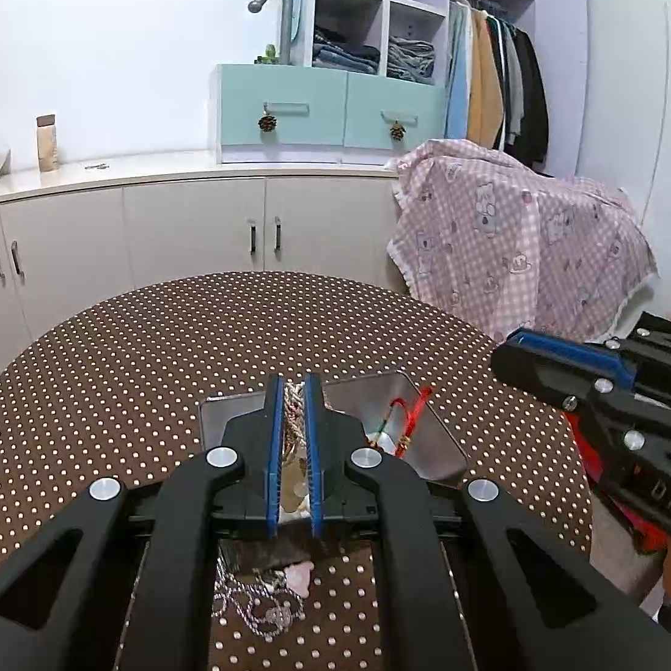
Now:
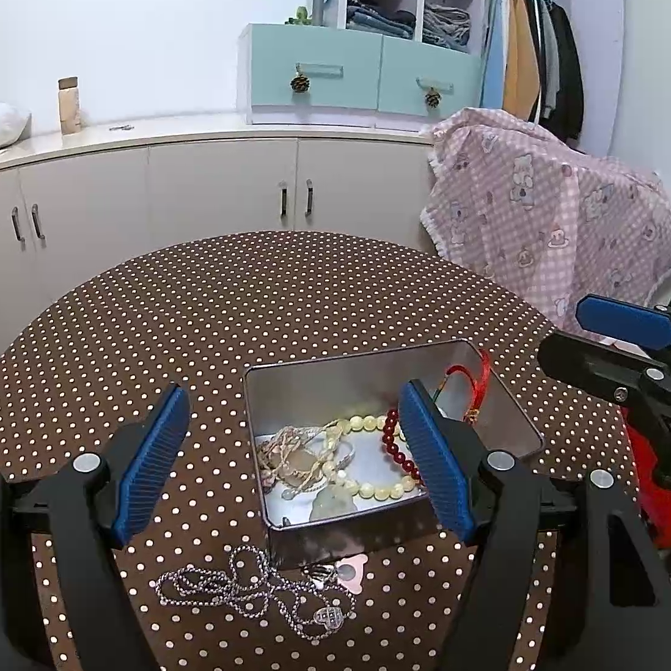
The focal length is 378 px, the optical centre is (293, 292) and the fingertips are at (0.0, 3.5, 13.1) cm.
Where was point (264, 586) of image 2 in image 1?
[222, 589]
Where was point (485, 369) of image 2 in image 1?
[419, 400]
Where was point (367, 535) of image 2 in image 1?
[313, 545]
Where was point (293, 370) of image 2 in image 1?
[243, 401]
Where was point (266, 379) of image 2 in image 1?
[218, 410]
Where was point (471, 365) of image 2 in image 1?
[407, 397]
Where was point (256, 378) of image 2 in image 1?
[210, 410]
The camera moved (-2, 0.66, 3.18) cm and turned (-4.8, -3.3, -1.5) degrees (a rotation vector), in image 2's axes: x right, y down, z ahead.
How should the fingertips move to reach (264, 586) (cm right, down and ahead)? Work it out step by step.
In image 1: (222, 589)
Lens distortion: too large to triangulate
Depth ~ 14.6 cm
Right of the camera ~ -1.5 cm
Down from the camera ~ 14.7 cm
Offset = (right, down, depth) - fingertips = (-1.5, 14.7, 14.6) - (0.0, 3.5, 13.1) = (-1.5, 11.2, 1.5) cm
Between the fingers? no
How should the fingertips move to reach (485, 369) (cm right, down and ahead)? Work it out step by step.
In image 1: (419, 400)
Lens distortion: too large to triangulate
Depth ~ 19.4 cm
Right of the camera ~ 11.0 cm
Down from the camera ~ 4.4 cm
Offset = (right, down, depth) - fingertips = (11.0, 4.4, 19.4) - (0.0, 3.5, 13.1) = (11.0, 0.9, 6.3) cm
Between the fingers? no
